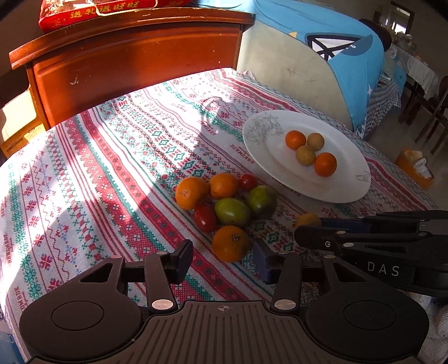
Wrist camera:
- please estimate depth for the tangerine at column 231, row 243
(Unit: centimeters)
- roughly 16.1 centimeters
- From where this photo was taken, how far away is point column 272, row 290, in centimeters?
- roughly 15.9 centimeters
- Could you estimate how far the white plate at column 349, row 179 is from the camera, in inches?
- roughly 9.9 inches
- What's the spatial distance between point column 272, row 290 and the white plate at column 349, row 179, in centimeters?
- roughly 19.0 centimeters
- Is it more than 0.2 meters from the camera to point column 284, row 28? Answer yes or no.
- yes
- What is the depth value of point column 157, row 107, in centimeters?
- roughly 30.5 centimeters
